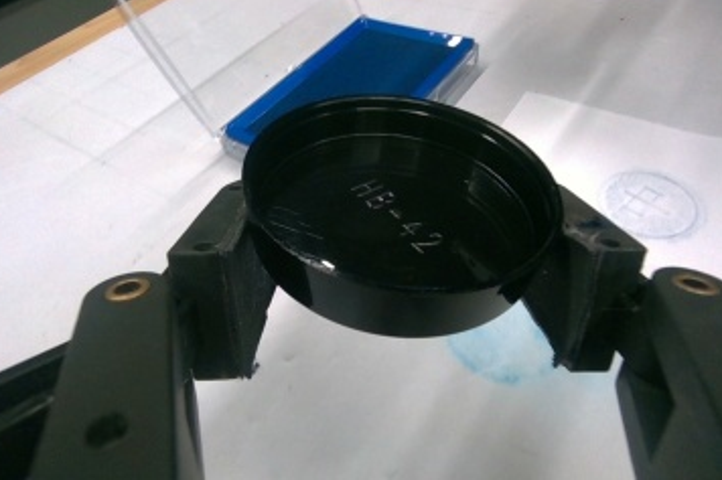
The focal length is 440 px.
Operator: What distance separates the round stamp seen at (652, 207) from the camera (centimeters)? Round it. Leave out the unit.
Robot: 19
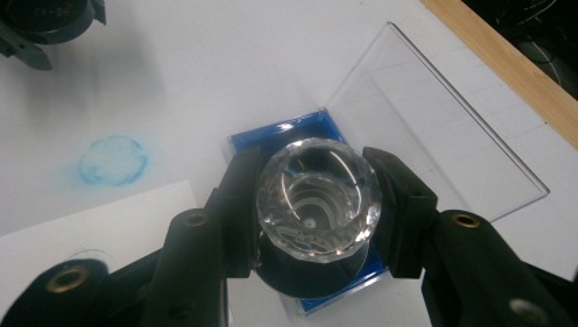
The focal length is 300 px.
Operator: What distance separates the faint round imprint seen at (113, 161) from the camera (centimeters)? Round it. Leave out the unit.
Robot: 22
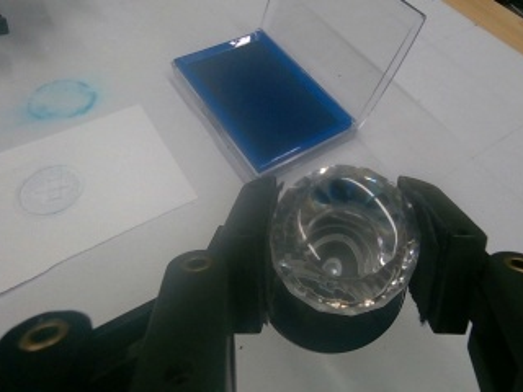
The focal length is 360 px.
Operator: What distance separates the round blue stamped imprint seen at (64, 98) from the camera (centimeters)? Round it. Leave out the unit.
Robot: 28
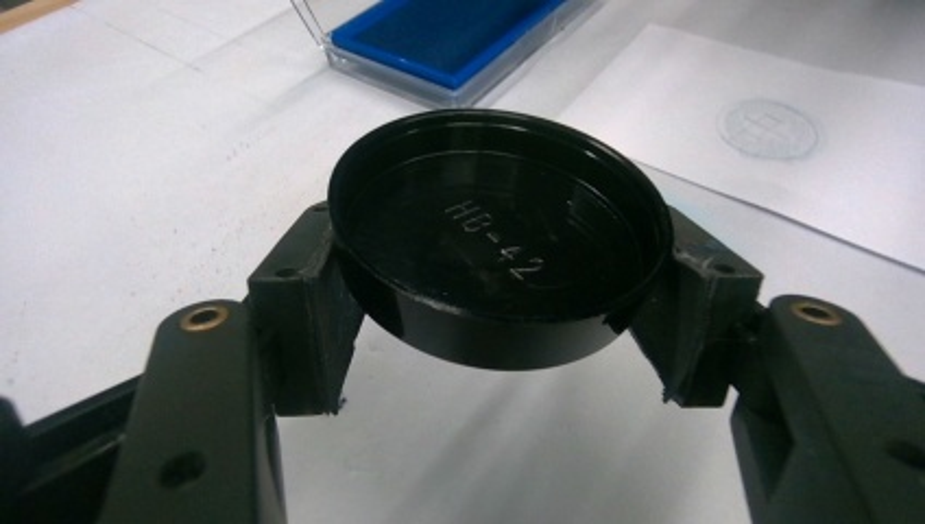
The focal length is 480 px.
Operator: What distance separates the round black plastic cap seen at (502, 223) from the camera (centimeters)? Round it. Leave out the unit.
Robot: 11
